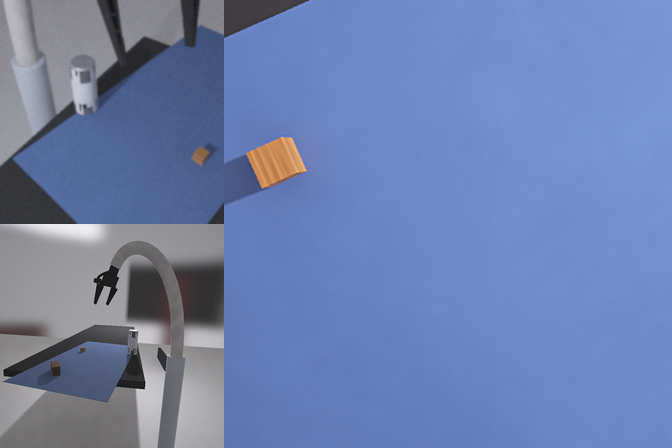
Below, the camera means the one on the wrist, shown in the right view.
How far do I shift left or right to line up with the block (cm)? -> 10.3 centimeters left
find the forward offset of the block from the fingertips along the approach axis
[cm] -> approximately 23.4 centimeters
